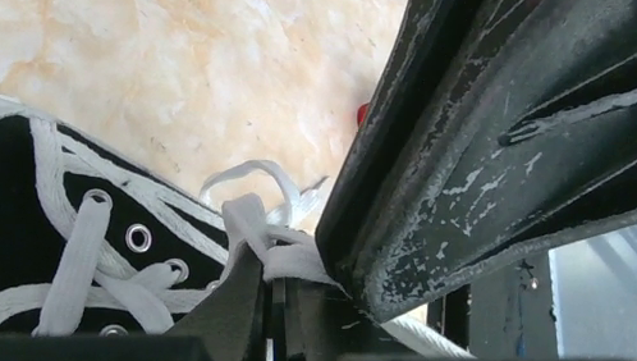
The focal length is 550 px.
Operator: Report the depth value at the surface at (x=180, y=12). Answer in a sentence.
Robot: Measured from the camera, the surface at (x=180, y=12) is 0.269 metres away.
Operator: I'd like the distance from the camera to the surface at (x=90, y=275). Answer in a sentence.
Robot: The surface at (x=90, y=275) appears at a camera distance of 0.140 metres.
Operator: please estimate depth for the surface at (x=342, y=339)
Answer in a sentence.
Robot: The surface at (x=342, y=339) is at a depth of 0.080 metres.
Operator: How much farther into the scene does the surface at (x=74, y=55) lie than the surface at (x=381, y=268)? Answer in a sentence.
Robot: With the surface at (x=381, y=268) set to zero depth, the surface at (x=74, y=55) sits at 0.121 metres.
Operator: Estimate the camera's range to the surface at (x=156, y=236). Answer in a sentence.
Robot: The distance between the lens and the surface at (x=156, y=236) is 0.166 metres.
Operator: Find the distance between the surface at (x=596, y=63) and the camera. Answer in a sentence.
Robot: The image puts the surface at (x=596, y=63) at a depth of 0.083 metres.
